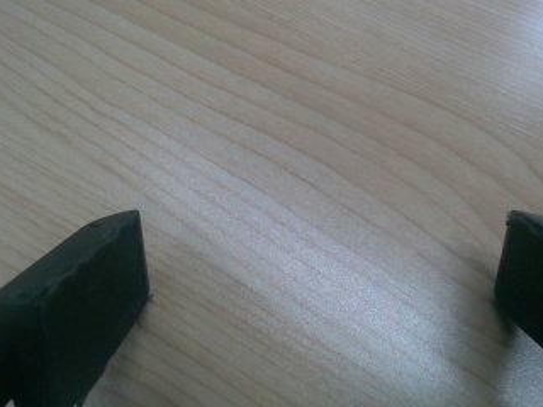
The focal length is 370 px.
### For my depth test, please say which of the surface at x=365, y=39 and the surface at x=477, y=338 is the farther object.
surface at x=365, y=39

### In this image, is the surface at x=486, y=156 over 18 centimeters away from the camera? Reply YES or NO.
NO

### quick check: the surface at x=375, y=312 or the surface at x=457, y=107 closer to cam?
surface at x=375, y=312

